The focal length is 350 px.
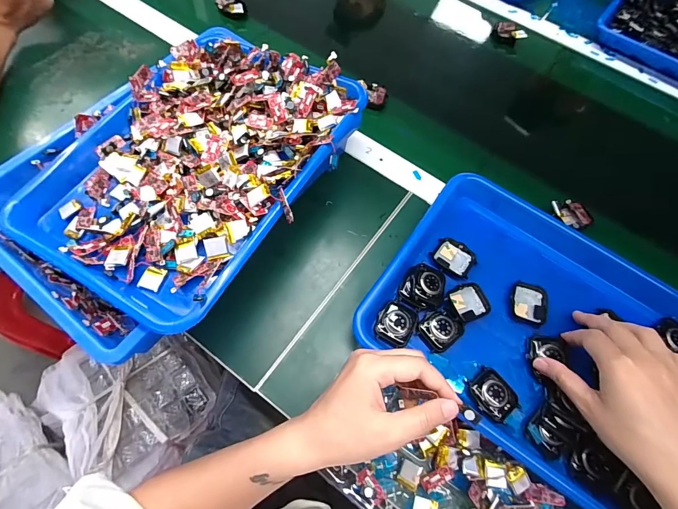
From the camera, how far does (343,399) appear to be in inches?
10.04

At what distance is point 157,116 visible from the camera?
0.375m

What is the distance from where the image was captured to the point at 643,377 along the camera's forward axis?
0.268m

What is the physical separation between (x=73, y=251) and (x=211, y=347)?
153 mm

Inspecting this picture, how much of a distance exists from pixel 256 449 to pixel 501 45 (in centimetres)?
68.7

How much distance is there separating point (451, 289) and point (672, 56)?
0.553 meters

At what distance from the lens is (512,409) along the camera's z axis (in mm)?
327

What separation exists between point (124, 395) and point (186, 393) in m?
0.134

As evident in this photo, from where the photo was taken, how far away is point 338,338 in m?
0.374

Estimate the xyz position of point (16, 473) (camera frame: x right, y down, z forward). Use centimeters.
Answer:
(-68.4, 46.5, 74.0)

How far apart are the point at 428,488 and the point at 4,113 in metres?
0.687

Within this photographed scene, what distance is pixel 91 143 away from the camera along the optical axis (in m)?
0.387

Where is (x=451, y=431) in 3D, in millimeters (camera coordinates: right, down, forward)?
(103, 161, 318)

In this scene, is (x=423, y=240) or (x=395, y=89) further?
(x=395, y=89)

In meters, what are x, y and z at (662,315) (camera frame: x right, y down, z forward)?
(0.347, 0.065, 0.374)

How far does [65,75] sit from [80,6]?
171 millimetres

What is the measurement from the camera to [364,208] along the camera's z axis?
43.6 cm

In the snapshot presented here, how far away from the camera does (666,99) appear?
1.833 ft

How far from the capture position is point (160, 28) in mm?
604

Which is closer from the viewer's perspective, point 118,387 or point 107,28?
point 107,28

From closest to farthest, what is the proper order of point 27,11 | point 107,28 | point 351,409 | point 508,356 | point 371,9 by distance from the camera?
point 351,409, point 508,356, point 27,11, point 107,28, point 371,9

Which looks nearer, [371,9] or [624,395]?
[624,395]

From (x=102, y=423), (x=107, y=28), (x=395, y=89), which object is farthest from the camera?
(x=395, y=89)
